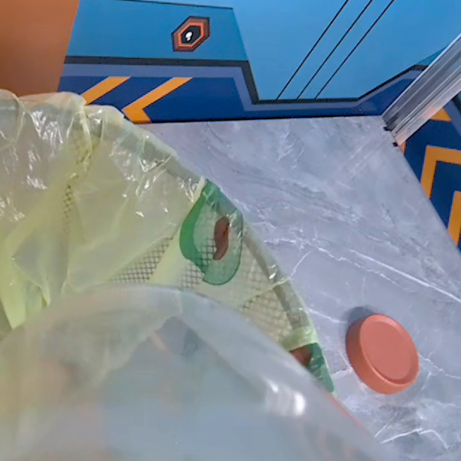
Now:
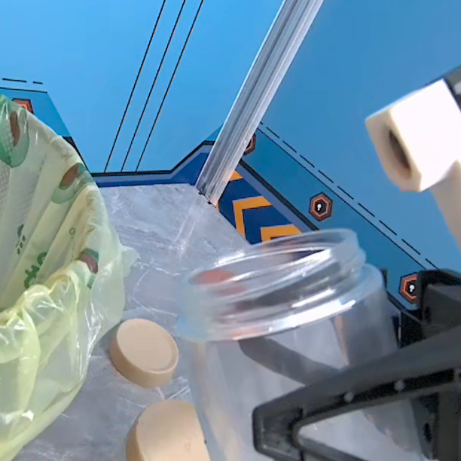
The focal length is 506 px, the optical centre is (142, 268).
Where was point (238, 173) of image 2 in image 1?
[446, 113]
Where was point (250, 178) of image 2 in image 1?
out of view
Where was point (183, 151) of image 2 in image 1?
[382, 76]
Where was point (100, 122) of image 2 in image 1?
[289, 44]
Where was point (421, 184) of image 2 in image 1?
moved
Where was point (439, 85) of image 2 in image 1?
moved
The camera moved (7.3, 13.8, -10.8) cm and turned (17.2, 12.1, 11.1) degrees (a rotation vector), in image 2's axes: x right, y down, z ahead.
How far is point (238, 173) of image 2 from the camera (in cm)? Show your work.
In image 1: (446, 113)
Lens distortion: small, but non-square pixels can throw off triangulation
Estimated depth: about 102.0 cm
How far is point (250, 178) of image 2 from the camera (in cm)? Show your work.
In image 1: out of view, so can't triangulate
Estimated depth: about 100.2 cm
